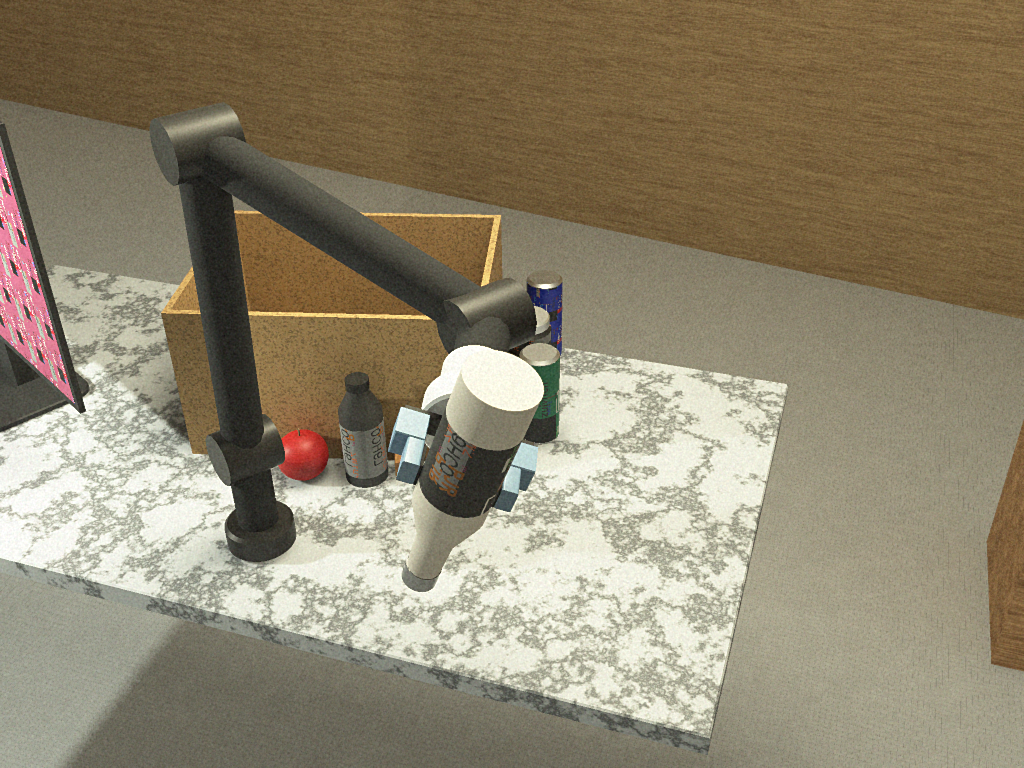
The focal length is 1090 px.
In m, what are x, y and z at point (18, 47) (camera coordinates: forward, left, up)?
(5.260, 2.381, 1.624)

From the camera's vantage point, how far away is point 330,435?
4.730 ft

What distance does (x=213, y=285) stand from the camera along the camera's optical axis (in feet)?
3.572

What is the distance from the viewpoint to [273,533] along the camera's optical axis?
50.67 inches

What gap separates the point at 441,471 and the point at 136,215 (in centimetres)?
390.4

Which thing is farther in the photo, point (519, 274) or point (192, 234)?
point (519, 274)

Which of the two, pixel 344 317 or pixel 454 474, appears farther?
pixel 344 317

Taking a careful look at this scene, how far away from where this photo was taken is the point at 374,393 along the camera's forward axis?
1399mm

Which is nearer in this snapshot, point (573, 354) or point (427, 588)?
point (427, 588)

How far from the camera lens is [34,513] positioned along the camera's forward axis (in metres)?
1.378

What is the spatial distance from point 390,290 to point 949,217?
2990 mm

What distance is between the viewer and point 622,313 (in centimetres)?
364.2

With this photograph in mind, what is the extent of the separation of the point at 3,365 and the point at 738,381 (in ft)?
3.570

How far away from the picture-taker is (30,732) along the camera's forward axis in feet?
7.390

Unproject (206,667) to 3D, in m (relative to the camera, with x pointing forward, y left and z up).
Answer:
(2.391, 0.670, -0.622)

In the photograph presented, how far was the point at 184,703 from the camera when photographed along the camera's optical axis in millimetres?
2309

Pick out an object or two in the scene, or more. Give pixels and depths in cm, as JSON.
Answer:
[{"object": "bottle", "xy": [362, 433], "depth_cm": 136.2}]

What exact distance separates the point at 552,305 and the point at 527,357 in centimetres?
20.1
